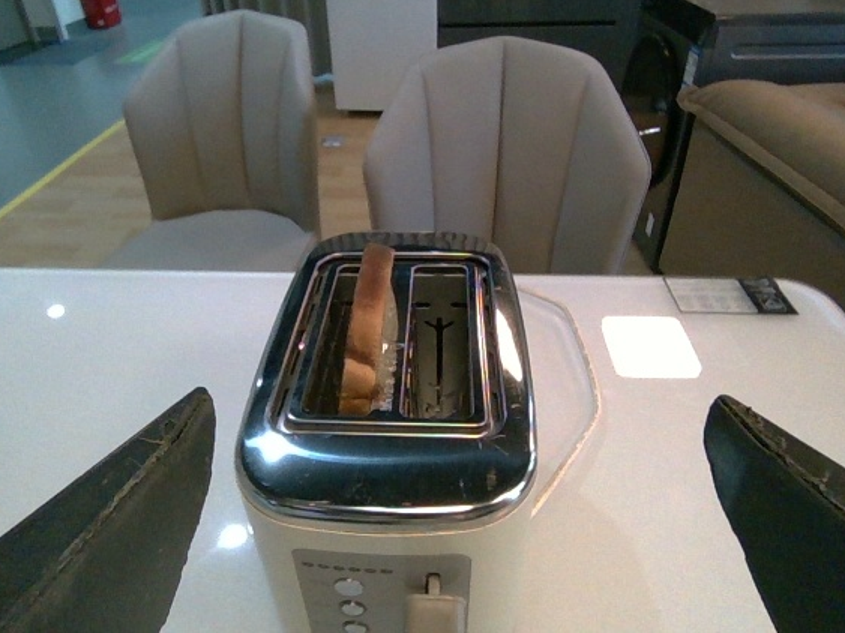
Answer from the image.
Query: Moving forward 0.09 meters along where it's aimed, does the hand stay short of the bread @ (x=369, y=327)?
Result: Yes
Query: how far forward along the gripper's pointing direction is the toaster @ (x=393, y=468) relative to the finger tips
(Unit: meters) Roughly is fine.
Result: Roughly 0.12 meters
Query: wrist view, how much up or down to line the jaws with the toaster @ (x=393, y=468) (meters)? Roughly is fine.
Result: Down 0.15 meters
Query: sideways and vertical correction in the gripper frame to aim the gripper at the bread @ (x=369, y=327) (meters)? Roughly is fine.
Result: Left 0.03 meters, down 0.12 meters
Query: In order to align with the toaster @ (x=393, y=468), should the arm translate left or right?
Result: Left
